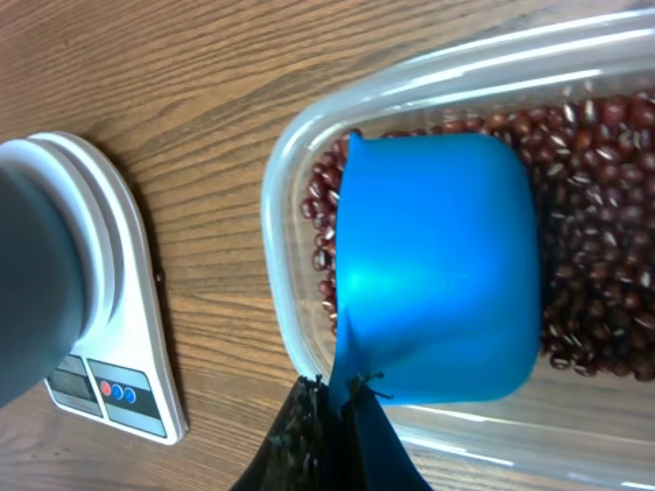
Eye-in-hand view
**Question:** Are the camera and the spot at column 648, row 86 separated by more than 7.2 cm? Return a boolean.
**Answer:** true

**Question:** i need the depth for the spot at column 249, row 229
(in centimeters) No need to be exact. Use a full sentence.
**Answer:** The camera sees the spot at column 249, row 229 at a depth of 25 cm.

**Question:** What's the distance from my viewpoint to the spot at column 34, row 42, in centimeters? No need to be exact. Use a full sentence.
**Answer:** The image puts the spot at column 34, row 42 at a depth of 32 cm.

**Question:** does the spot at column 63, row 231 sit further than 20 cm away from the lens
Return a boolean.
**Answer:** true

